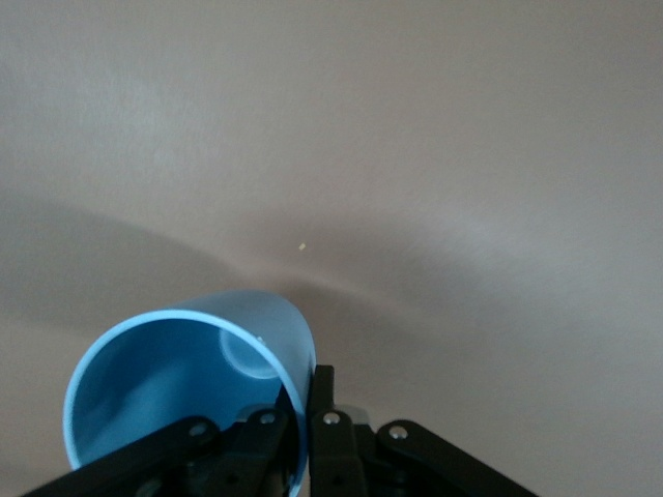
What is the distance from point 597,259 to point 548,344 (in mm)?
73

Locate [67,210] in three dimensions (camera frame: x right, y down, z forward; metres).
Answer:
(-0.163, -0.026, 0.243)

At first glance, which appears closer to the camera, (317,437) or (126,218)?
(317,437)

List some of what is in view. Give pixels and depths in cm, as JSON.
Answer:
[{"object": "light-blue cup", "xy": [185, 398], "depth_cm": 18.0}]

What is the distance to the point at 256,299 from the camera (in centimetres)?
20.6

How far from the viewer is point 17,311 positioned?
24.8 centimetres

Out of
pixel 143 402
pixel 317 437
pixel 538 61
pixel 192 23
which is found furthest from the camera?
pixel 538 61

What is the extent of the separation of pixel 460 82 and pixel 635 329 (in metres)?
0.234

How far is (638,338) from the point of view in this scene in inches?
12.24

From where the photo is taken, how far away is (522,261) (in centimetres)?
28.8

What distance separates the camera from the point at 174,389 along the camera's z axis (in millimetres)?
177

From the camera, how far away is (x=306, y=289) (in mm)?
270

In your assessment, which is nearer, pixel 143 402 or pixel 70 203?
pixel 143 402

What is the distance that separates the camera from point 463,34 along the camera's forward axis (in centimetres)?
25.7

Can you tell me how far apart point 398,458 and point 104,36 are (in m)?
0.266

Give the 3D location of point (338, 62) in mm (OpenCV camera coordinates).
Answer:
(2, -119, 250)

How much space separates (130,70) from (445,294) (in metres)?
0.247

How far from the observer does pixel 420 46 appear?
10.02 inches
